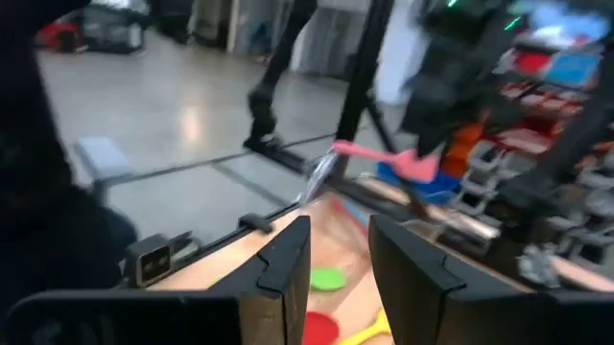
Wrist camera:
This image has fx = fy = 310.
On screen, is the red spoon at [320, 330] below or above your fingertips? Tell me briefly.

In the photo, the red spoon at [320, 330] is below the fingertips.

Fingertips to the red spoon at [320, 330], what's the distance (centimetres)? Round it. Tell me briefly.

From the fingertips, the distance to the red spoon at [320, 330] comes to 29 cm.

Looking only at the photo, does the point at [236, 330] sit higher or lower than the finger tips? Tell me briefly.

The point at [236, 330] is lower in the photo.

